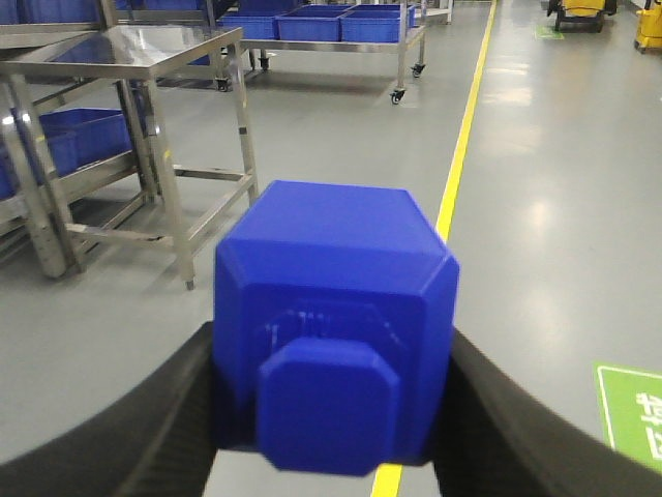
The point at (108,446) and the point at (278,272) differ in depth, and the closer of them is the point at (108,446).
The distance between the lens and the point at (597,445) is 7.6 cm.
The point at (219,299) lies at roughly 10.2 cm from the camera.
